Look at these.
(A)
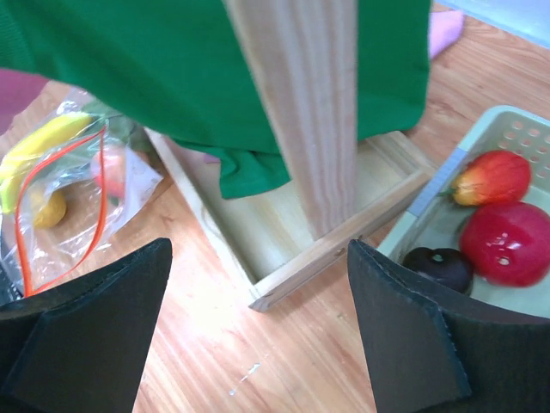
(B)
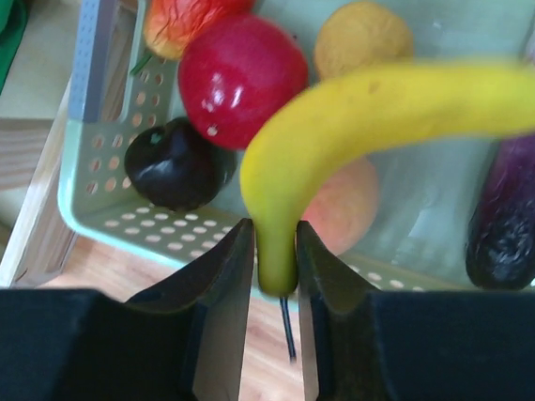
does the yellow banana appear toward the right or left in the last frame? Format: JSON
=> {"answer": "right"}
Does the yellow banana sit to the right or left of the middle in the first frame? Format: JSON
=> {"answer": "left"}
